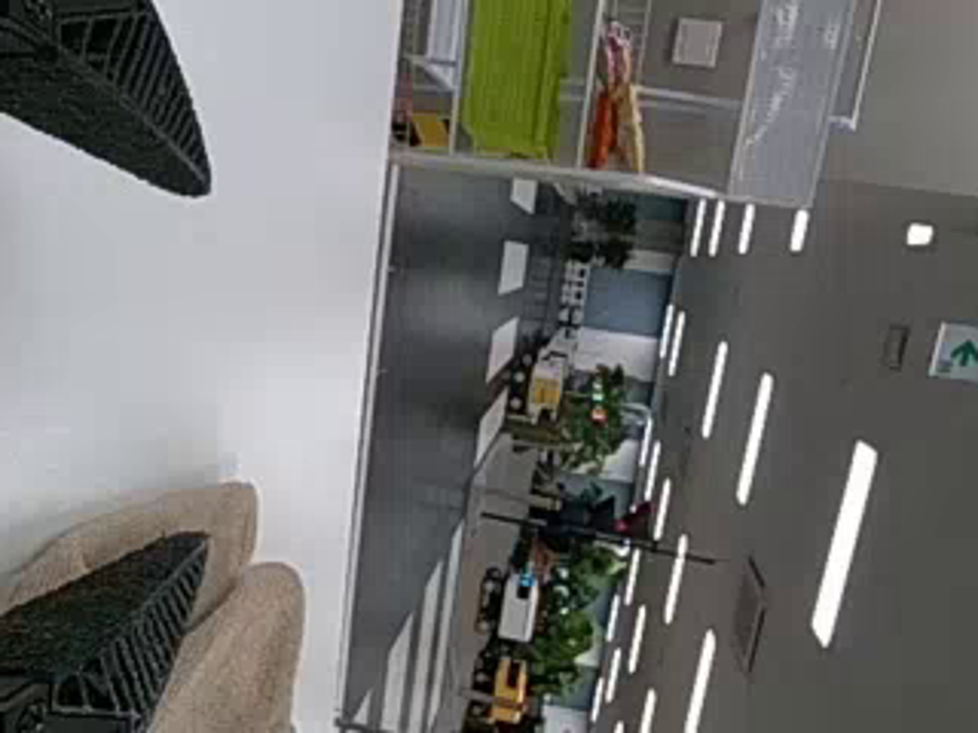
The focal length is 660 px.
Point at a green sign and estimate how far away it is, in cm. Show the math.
Location: (967, 355)
Endpoints: (961, 379), (971, 325)
Apparent size = sqrt((971 - 961)^2 + (379 - 325)^2) = 55 px
Real size: about 22.8 cm
Depth = focal length * real size / apparent size = 660 * 22.8 / 55 = 273.6 cm
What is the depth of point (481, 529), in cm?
767.3
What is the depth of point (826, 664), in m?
4.015
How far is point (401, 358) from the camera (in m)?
3.725
